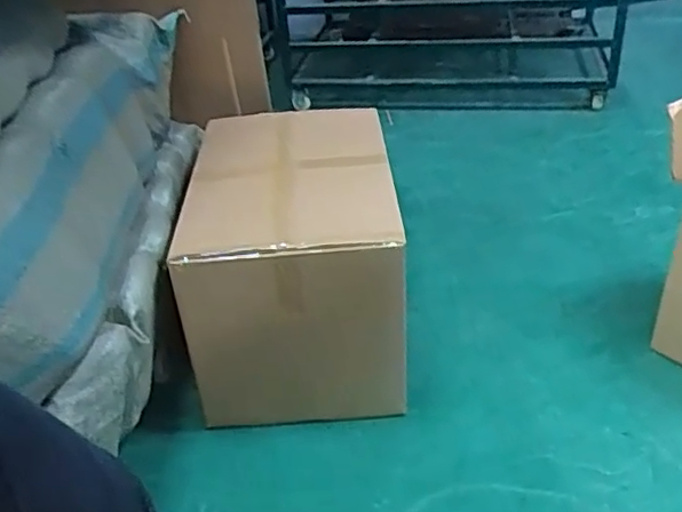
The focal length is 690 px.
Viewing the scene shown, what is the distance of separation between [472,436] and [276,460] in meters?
0.370

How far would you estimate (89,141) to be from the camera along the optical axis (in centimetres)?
120.2

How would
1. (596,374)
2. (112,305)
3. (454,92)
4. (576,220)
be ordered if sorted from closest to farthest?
(112,305) → (596,374) → (576,220) → (454,92)

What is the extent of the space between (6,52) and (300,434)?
0.843 meters

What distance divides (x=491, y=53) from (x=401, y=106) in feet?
1.240

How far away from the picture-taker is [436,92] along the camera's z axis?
247.3 centimetres

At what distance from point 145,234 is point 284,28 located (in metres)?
1.539

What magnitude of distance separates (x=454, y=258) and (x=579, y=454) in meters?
0.665

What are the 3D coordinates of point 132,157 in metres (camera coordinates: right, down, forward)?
(-0.389, -0.184, 1.280)

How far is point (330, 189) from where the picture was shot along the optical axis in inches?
53.52

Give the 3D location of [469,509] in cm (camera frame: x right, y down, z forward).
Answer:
(21.6, 42.6, 115.5)

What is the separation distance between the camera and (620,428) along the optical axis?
1282 mm

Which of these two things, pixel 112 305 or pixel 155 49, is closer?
pixel 112 305

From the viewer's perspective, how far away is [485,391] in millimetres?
1375

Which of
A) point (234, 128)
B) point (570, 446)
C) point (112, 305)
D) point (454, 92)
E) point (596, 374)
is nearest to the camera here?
point (112, 305)

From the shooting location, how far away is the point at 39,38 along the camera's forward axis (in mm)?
1200

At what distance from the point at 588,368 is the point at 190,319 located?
2.632 ft

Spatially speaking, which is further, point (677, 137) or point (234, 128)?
point (234, 128)

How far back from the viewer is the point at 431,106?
2.507m

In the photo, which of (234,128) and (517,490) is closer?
(517,490)

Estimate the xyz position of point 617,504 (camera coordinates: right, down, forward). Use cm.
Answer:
(45.9, 41.3, 114.2)

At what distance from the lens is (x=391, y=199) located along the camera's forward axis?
1293 millimetres

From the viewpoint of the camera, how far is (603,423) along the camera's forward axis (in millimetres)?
1293
